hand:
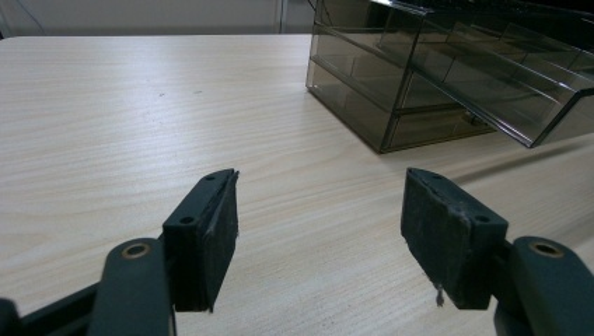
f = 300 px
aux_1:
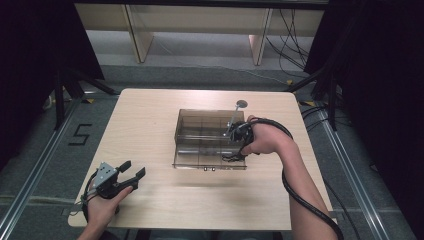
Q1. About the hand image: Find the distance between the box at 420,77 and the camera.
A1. 0.207 m

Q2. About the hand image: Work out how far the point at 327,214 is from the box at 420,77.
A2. 0.115 m

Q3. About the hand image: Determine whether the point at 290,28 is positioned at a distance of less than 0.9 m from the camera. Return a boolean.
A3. false

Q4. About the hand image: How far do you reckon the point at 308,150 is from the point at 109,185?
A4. 0.135 m

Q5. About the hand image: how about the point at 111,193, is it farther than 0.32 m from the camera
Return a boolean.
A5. false

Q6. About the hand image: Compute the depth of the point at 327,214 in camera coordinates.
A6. 0.181 m

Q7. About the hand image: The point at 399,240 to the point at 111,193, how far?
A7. 0.168 m

